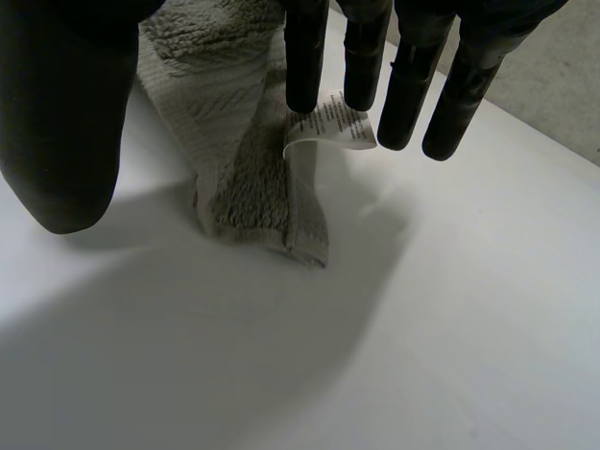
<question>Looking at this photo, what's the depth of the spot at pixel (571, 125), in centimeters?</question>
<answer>Approximately 52.4 cm.</answer>
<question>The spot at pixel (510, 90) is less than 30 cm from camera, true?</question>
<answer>No.</answer>
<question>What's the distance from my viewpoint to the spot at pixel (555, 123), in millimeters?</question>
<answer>Approximately 532 mm.</answer>
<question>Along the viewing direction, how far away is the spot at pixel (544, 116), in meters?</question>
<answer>Approximately 0.535 m.</answer>
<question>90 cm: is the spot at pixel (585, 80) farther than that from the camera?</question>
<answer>No.</answer>
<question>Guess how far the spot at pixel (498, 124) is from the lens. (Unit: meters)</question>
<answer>Approximately 0.494 m.</answer>
